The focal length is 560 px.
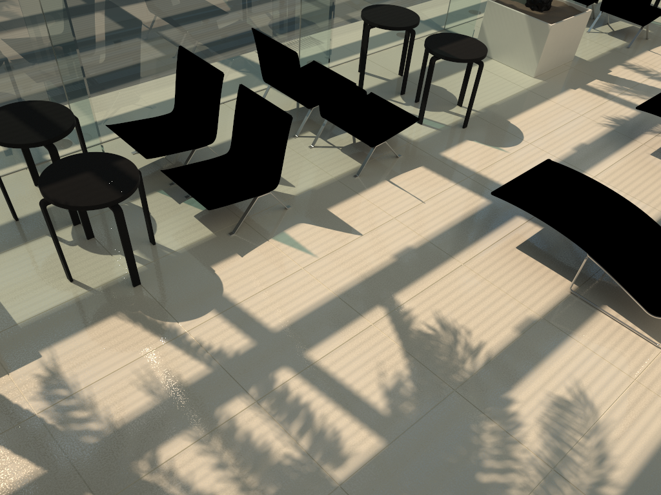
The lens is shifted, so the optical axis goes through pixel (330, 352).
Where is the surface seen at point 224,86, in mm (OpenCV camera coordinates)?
(-1185, -2967, 6281)

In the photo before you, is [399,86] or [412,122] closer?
[412,122]

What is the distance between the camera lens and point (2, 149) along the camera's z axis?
16.6ft

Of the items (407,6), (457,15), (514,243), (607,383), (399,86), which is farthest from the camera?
(457,15)

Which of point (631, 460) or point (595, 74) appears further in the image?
point (595, 74)

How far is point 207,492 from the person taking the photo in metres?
3.36

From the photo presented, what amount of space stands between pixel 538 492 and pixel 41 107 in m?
4.75

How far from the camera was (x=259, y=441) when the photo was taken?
3610 mm

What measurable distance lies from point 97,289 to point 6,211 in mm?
1354

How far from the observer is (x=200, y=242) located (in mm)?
4823

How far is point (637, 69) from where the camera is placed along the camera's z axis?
7.92 meters

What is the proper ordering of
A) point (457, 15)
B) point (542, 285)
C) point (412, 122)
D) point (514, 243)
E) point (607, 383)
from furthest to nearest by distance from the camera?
point (457, 15)
point (412, 122)
point (514, 243)
point (542, 285)
point (607, 383)

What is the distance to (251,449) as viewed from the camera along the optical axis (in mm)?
3568

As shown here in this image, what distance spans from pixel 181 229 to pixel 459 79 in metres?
4.52

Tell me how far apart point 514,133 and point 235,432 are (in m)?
4.98

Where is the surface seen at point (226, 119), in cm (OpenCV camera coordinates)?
(-114, -256, 618)

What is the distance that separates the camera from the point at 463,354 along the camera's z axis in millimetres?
4224

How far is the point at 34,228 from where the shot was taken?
477cm

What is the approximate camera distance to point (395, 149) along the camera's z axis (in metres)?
6.05

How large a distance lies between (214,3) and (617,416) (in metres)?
5.32

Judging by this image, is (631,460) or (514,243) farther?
(514,243)

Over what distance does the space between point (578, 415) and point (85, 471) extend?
326cm

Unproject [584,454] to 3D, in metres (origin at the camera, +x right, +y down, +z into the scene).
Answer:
(1.68, 0.68, 3.73)
